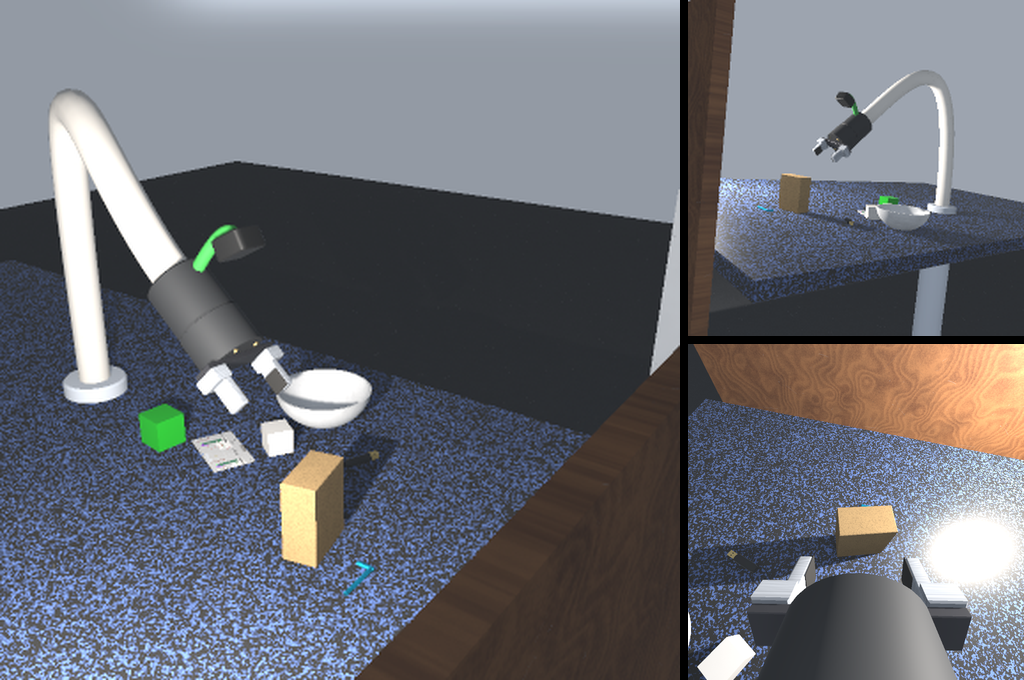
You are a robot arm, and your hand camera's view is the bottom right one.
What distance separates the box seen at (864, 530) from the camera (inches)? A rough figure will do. About 8 inches
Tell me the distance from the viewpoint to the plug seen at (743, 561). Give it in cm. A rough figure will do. About 26 centimeters
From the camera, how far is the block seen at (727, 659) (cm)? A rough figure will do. About 19 centimeters
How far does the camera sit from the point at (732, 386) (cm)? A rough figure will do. About 45 centimeters
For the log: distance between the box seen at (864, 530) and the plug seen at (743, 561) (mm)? About 178 millimeters
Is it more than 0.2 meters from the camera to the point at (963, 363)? Yep
